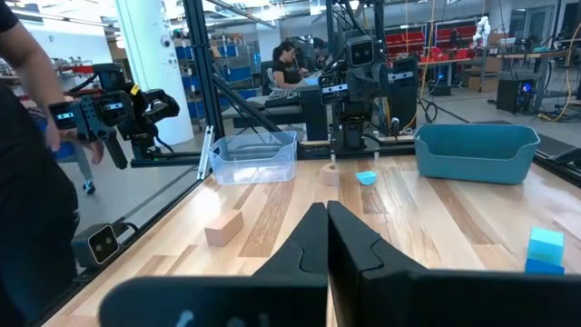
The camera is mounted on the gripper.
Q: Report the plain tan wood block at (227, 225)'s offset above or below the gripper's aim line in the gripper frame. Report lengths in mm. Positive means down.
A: 181
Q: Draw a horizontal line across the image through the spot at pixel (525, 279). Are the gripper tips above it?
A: yes
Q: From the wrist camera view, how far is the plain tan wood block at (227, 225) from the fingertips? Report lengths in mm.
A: 357
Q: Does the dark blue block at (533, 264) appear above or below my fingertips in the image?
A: below
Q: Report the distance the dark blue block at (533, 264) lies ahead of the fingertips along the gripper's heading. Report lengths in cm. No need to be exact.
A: 17
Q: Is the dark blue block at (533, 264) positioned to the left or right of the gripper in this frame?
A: right
